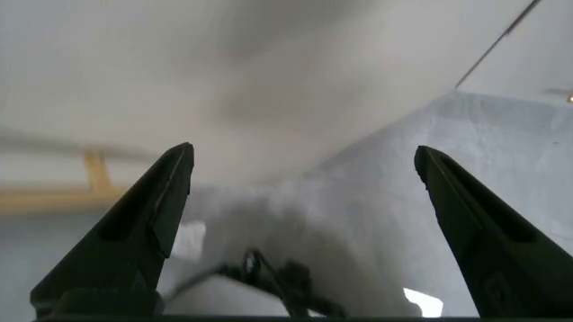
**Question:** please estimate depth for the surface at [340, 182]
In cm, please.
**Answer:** 73.1 centimeters or so.

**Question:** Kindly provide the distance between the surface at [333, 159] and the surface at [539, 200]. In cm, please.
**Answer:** ~43.7 centimeters

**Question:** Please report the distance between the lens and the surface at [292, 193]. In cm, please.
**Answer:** Close to 76.2 centimeters.

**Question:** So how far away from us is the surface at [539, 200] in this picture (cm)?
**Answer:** 61.4 centimeters from the camera.

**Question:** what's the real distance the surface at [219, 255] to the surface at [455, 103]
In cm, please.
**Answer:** Estimated: 70.4 centimeters.

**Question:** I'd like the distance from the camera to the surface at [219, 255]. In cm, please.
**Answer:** About 81.6 centimeters from the camera.

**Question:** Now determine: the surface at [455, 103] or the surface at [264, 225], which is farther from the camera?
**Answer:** The surface at [264, 225] is further.

